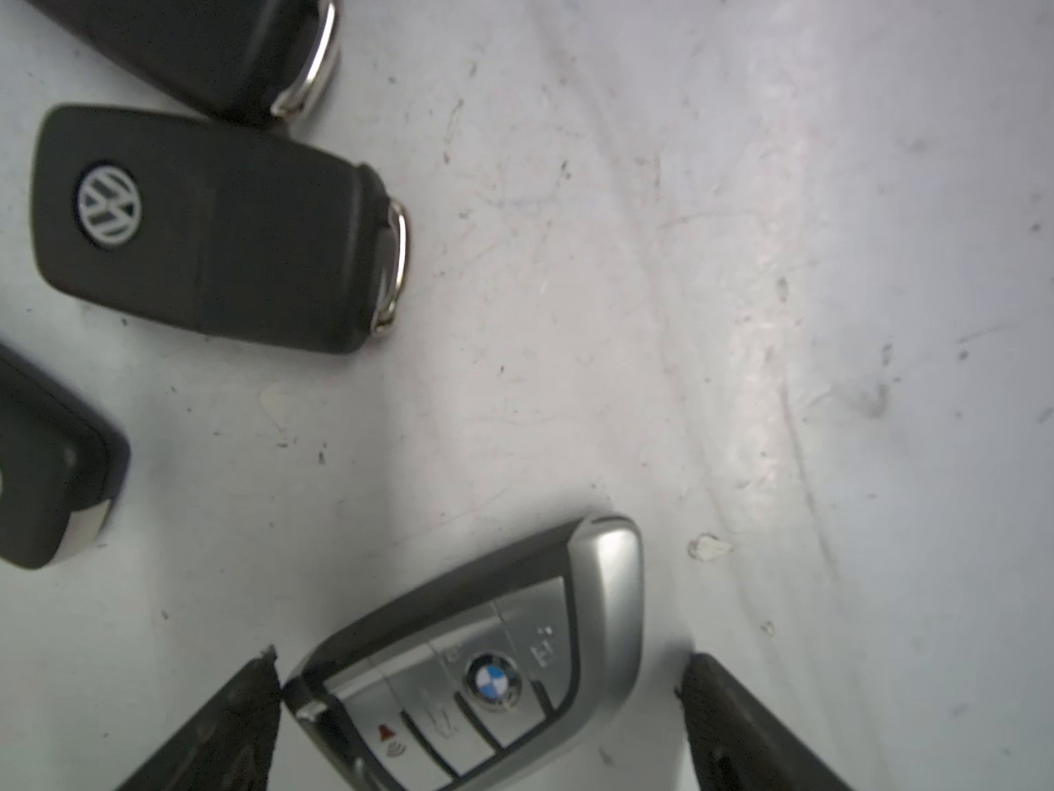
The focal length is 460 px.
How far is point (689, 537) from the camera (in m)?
0.091
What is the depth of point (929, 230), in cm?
7.9
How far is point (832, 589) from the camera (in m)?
0.090
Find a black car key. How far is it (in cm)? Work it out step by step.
Position in the image: (210, 227)
Opposite edges: (31, 198), (406, 260)
Size in pixels = √((406 − 31)² + (260 − 198)²) = 380 px
Real size ≈ 6.6 cm
Distance from the camera = focal length × real size / size in pixels = 460 × 6.6 / 380 = 8.0 cm
